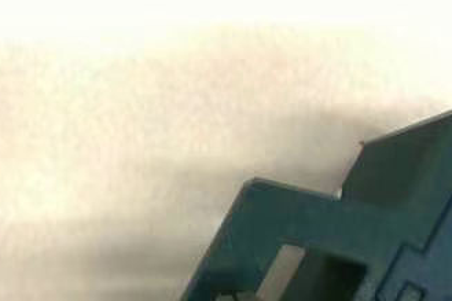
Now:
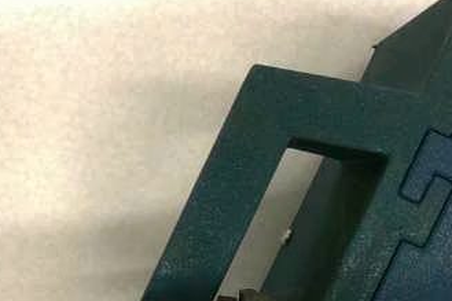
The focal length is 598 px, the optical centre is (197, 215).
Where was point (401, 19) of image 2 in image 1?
[387, 124]
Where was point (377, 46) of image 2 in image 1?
[364, 143]
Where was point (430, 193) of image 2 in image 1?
[402, 299]
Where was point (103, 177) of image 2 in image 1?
[106, 247]
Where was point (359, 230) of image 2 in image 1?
out of view
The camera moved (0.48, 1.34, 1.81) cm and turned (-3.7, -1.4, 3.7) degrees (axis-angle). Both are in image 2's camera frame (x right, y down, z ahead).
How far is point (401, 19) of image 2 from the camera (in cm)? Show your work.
Match in image 1: (387, 124)
Lens distortion: small
Without the rotation = (387, 124) rotated by (3.7, 1.4, -3.7) degrees = (398, 70)
Parallax in y = 70 - 19 = 51 px
Pixels from centre = 70 - 215 = -145 px
Depth = (focal length × move down - pixels from centre × move ahead) / parallax = (598 × 1.34 - (-145) × 1.81) / 51 = (801.32 - (-262.45)) / 51 = 1063.77 / 51 = 20.9 cm
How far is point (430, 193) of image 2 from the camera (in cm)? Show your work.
Match in image 1: (402, 299)
Lens distortion: small
Without the rotation = (402, 299) rotated by (3.7, 1.4, -3.7) degrees = (421, 247)
Parallax in y = 247 - 193 = 54 px
Pixels from centre = 247 - 215 = 32 px
Depth = (focal length × move down - pixels from centre × move ahead) / parallax = (598 × 1.34 - 32 × 1.81) / 54 = (801.32 - 57.92) / 54 = 743.4 / 54 = 13.8 cm
